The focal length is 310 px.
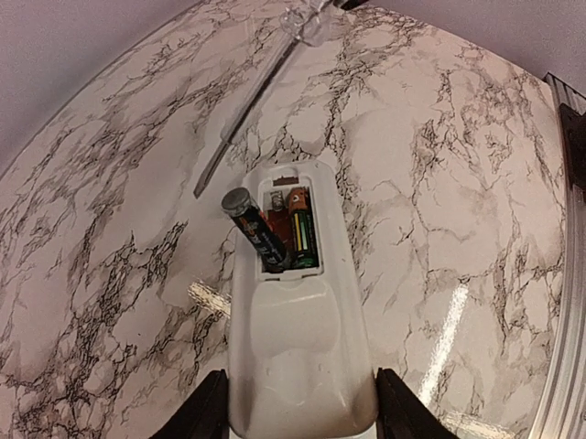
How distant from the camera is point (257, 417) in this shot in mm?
79

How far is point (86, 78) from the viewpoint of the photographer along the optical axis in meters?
0.390

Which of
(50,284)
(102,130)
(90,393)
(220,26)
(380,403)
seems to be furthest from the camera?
(220,26)

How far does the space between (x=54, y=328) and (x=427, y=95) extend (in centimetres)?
51.2

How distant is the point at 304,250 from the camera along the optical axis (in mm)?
118

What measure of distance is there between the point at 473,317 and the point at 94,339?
1.111ft

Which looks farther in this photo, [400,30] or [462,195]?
[400,30]

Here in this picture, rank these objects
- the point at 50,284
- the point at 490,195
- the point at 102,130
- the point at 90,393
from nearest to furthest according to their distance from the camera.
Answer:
the point at 90,393
the point at 50,284
the point at 490,195
the point at 102,130

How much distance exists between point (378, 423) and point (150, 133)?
1.176 ft

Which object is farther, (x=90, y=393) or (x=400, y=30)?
(x=400, y=30)

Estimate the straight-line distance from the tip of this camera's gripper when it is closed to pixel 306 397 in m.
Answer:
0.013

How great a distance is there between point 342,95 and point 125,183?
27.3cm

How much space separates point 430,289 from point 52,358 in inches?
14.03

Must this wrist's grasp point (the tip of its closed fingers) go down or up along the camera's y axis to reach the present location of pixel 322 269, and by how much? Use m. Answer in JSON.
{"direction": "up", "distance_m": 0.038}

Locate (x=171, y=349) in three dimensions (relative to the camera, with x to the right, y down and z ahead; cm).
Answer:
(-10.3, 10.1, 22.4)

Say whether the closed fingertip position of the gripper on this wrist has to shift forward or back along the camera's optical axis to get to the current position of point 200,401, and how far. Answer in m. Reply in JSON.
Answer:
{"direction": "back", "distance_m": 0.021}

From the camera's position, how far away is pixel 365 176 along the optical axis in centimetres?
30.1

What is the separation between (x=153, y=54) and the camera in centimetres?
40.7

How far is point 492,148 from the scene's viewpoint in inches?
12.94

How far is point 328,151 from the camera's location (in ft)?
1.030

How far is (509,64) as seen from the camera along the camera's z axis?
17.17 inches

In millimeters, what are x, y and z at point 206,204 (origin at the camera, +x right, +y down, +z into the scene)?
(-87, -20, 283)

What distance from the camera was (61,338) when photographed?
0.218m

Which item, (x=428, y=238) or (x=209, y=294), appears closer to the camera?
(x=209, y=294)

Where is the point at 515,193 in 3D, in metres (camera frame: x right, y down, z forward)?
(0.254, -0.038, 0.299)

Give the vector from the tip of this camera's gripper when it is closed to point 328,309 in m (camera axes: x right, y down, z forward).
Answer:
(0.009, -0.026, 0.006)

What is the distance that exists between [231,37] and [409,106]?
0.970ft
